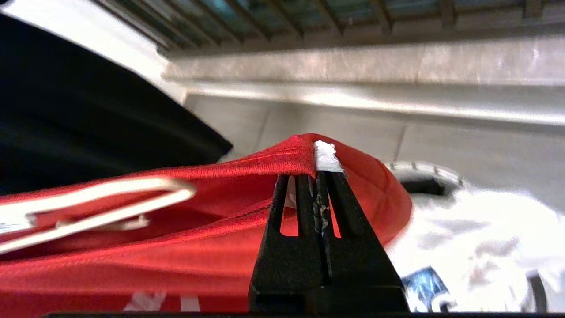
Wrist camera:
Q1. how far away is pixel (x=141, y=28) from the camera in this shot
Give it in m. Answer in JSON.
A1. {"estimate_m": 1.249}

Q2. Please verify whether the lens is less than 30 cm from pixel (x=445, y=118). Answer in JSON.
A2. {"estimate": false}

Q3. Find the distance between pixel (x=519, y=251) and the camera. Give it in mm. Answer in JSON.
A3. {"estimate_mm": 378}

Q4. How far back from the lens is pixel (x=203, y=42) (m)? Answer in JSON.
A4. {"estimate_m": 1.159}

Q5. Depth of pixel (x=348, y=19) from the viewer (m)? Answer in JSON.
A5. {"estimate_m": 0.697}

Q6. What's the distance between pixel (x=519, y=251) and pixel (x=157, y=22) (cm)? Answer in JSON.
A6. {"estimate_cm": 135.0}

